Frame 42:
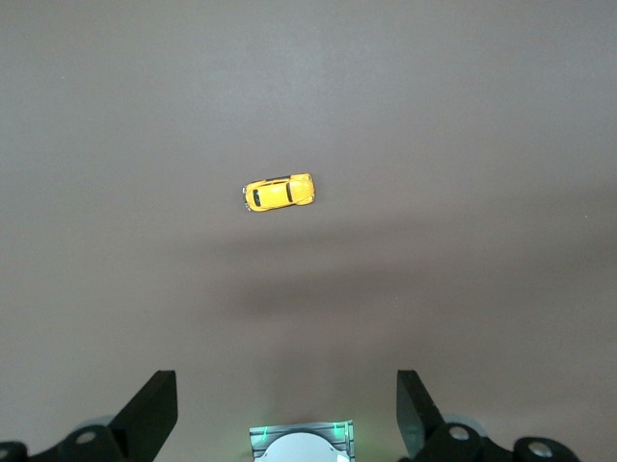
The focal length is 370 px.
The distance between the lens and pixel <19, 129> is 55.8 centimetres.
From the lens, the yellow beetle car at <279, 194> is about 55.9 centimetres away.
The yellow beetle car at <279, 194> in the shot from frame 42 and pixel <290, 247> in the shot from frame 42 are 10.1 centimetres apart.
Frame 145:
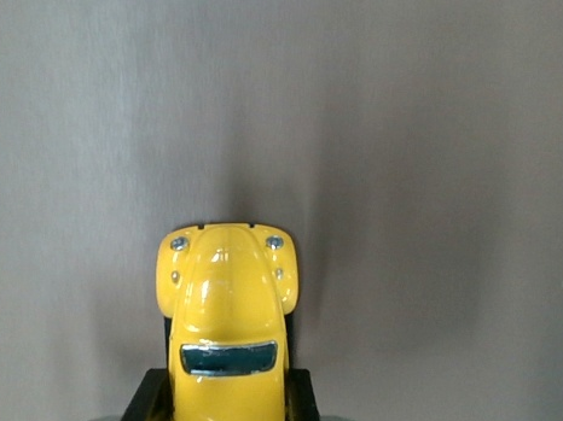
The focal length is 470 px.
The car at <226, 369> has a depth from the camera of 13.9 centimetres.
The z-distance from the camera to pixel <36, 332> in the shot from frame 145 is 16.4 centimetres.
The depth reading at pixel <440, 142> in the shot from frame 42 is 57.7 centimetres.
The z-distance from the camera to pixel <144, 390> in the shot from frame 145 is 14.1 centimetres.
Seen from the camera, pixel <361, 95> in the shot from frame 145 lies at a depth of 16.5 centimetres.
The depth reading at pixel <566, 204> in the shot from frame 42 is 60.7 centimetres.
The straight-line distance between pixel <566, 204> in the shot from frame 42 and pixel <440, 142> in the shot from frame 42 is 23.8 centimetres.
